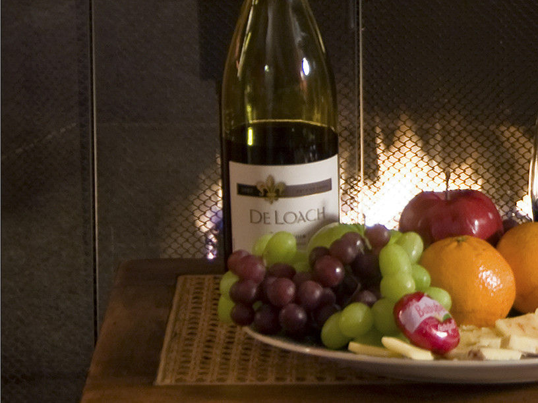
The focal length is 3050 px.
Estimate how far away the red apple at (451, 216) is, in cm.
194.1
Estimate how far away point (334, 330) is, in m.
1.824
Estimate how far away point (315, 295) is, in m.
1.833
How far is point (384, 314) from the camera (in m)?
1.823
